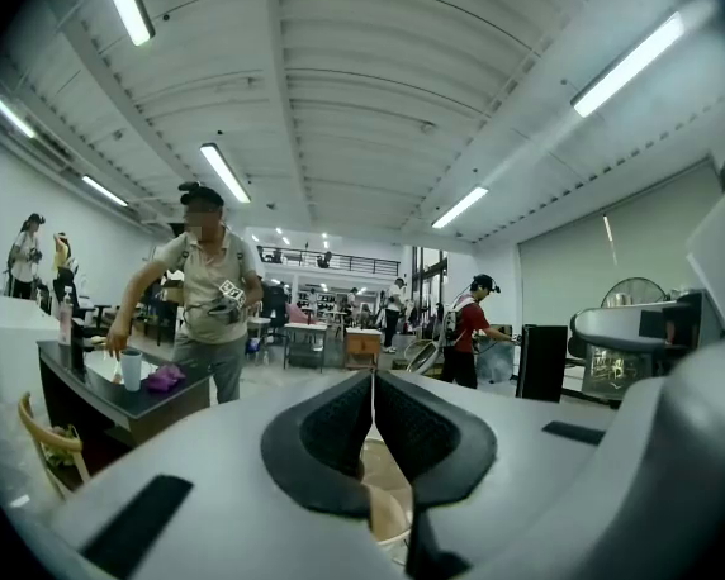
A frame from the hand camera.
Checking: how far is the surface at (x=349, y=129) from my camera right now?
1.56m
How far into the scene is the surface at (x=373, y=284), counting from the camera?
5.74m
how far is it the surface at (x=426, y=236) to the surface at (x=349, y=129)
2.89m
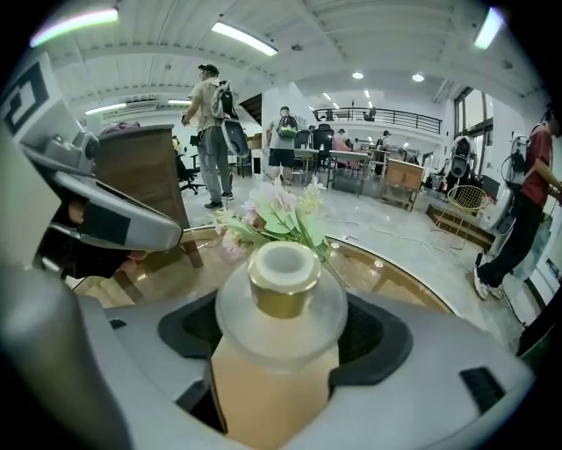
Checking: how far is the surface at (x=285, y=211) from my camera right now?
0.18m
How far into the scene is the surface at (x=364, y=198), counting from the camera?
2.15m
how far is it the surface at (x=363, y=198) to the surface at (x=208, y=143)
2.56m
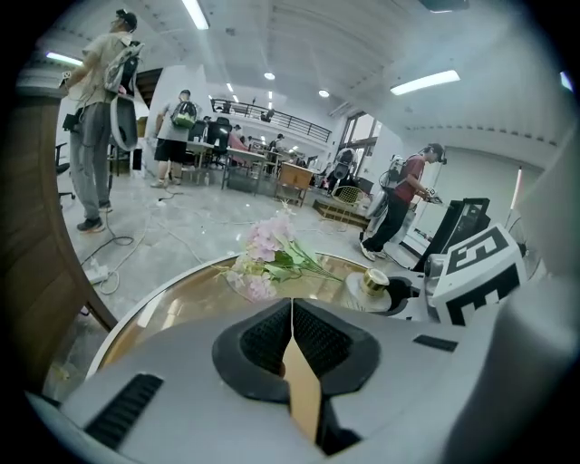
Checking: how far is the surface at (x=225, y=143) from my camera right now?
2.50m
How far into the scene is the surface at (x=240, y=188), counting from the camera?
2.67m
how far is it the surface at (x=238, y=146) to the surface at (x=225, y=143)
0.32m
